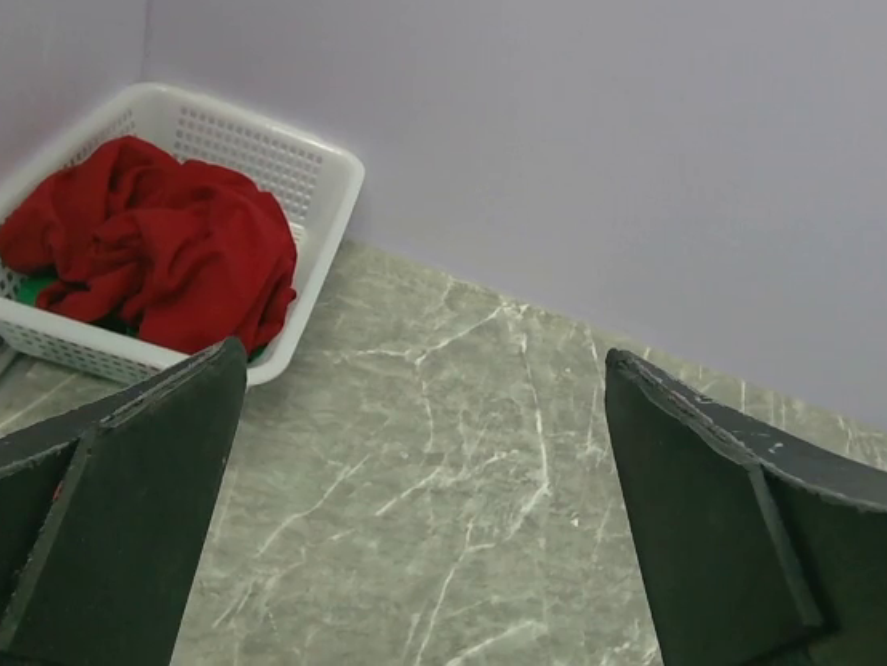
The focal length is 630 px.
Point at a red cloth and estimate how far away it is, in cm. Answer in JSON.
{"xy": [173, 248], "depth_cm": 49.1}
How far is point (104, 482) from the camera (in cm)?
9.0
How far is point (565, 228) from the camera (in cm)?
74.3
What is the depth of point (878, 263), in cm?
73.1
